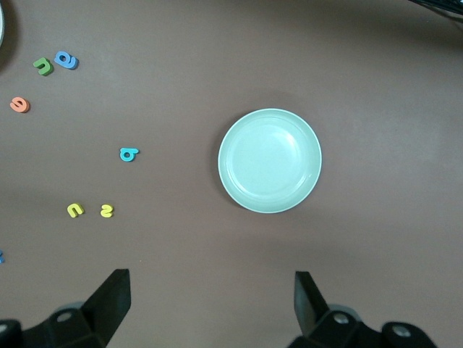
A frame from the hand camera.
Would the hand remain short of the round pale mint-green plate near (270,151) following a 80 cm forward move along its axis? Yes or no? no
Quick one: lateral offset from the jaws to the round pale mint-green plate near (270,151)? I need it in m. right 0.087
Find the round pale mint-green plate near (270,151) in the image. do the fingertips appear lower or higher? lower
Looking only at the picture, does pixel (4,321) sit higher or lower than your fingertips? lower
